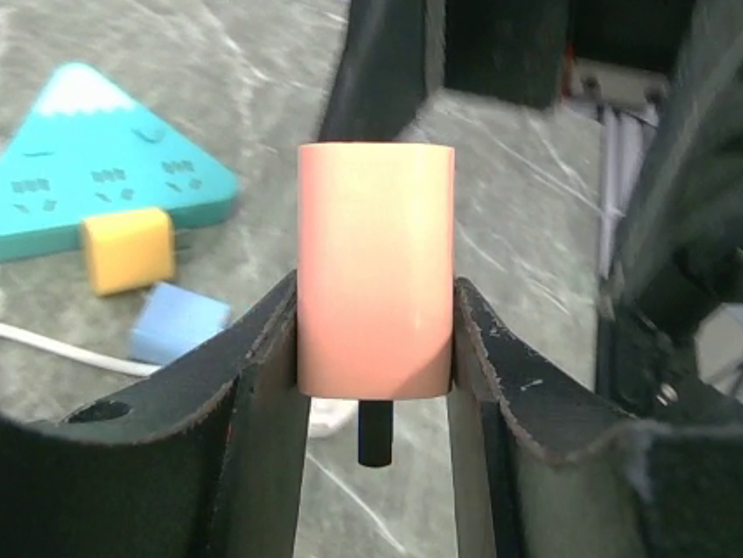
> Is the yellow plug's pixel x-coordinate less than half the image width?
yes
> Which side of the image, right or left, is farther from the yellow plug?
right
